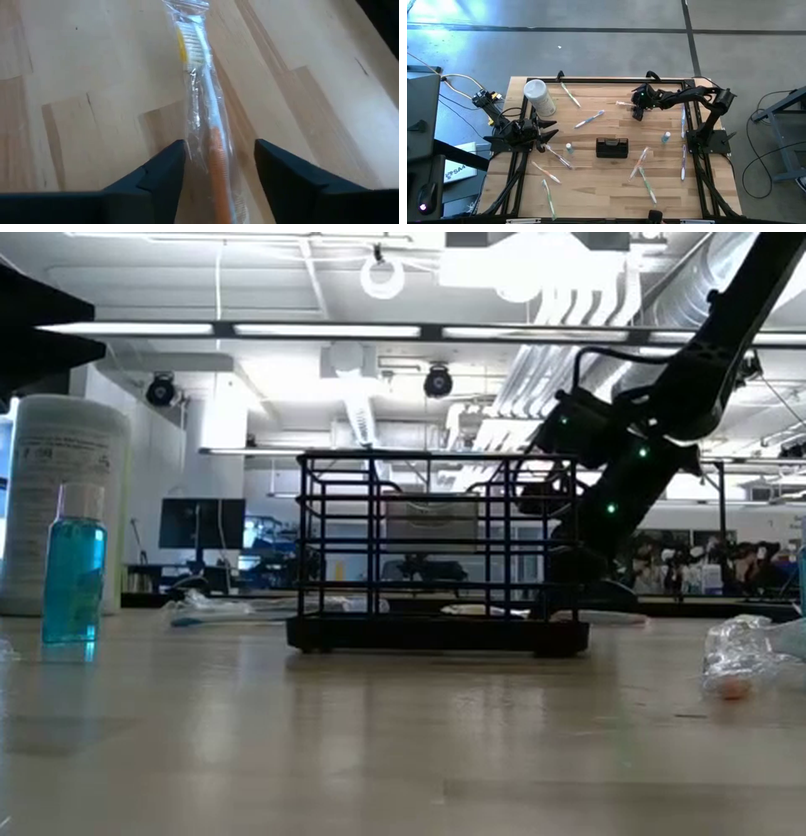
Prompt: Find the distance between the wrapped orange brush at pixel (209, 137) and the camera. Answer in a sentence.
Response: The camera sees the wrapped orange brush at pixel (209, 137) at a depth of 0.102 meters.

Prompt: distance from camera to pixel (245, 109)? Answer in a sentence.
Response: In camera coordinates, pixel (245, 109) has a depth of 0.111 meters.

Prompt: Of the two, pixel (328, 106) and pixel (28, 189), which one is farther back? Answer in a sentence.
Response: Ranking pixel (328, 106) and pixel (28, 189) by depth, the farther comes out as pixel (328, 106).

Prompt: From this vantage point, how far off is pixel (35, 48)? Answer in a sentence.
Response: Along the camera's viewing axis, pixel (35, 48) is 0.103 meters out.

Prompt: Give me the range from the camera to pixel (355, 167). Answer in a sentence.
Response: Pixel (355, 167) sits 0.113 meters from the camera.

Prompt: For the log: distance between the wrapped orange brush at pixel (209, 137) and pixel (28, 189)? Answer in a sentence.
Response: Measured in 3D, the distance from the wrapped orange brush at pixel (209, 137) to pixel (28, 189) is 0.084 meters.

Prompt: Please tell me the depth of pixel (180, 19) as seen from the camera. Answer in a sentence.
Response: The camera's distance to pixel (180, 19) comes out to 0.117 meters.

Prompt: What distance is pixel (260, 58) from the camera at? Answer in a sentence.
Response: The distance from the camera to pixel (260, 58) is 0.120 meters.

